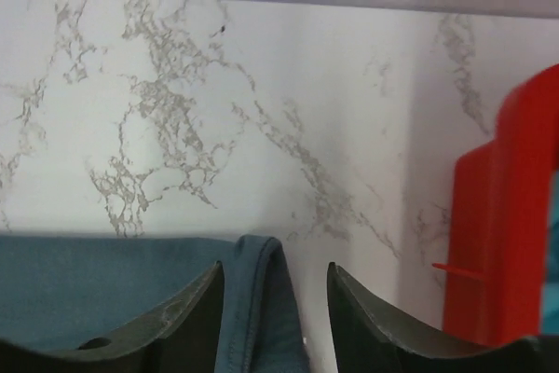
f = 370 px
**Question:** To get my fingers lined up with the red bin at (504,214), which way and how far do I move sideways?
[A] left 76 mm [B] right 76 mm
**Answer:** B

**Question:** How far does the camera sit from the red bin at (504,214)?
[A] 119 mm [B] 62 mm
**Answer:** A

